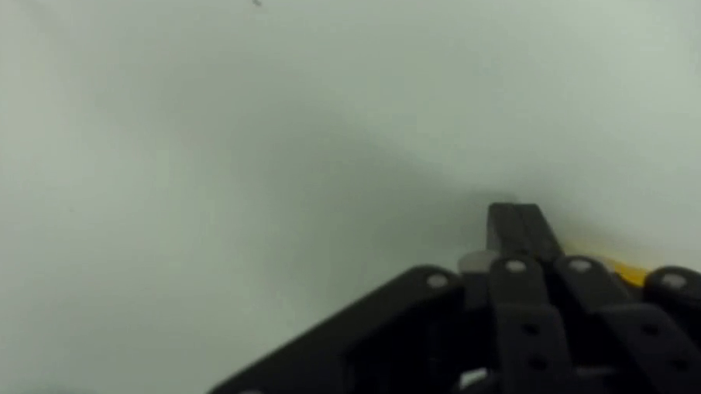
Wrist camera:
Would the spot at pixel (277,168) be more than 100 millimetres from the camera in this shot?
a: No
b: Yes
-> b
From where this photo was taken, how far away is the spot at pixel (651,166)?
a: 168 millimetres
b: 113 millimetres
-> a
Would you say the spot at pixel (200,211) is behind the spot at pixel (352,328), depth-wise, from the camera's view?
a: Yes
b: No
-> a
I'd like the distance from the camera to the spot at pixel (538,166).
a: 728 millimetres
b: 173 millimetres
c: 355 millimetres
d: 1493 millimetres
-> b
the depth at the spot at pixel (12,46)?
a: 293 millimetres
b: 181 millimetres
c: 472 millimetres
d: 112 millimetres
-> b
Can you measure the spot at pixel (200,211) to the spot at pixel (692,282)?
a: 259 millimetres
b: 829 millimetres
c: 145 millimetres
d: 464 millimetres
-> c
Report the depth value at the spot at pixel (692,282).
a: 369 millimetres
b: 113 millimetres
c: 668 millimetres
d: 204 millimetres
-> b
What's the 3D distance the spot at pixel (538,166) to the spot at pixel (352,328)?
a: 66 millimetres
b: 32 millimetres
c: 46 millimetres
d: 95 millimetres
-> d
